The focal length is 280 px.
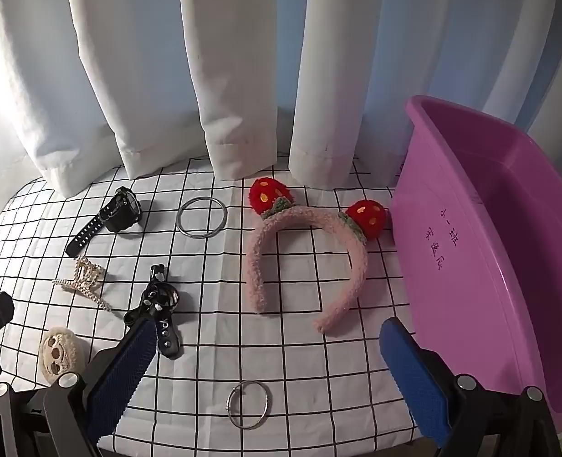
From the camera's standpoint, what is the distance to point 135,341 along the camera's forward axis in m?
0.09

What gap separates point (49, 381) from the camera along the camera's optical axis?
7.73 inches

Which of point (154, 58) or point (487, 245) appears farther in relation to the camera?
point (154, 58)

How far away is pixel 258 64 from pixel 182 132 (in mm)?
174

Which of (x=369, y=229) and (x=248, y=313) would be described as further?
(x=369, y=229)

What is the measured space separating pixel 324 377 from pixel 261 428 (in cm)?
8.6

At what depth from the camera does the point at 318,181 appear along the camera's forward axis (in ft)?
1.34

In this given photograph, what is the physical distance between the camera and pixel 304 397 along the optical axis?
0.834ft

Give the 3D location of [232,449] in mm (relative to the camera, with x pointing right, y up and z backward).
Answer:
(-46, -216, -212)

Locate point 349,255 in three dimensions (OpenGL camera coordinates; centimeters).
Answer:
(9.0, -3.4, -35.8)

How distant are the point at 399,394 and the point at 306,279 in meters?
0.18

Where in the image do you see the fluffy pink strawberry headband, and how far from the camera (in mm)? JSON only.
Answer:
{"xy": [309, 216], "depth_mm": 363}

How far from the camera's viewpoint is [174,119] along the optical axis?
1.246 feet

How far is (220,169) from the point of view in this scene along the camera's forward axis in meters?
0.41

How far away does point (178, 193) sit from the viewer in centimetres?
40.8

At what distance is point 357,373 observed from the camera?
27.3 centimetres

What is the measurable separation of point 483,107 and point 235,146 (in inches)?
15.23
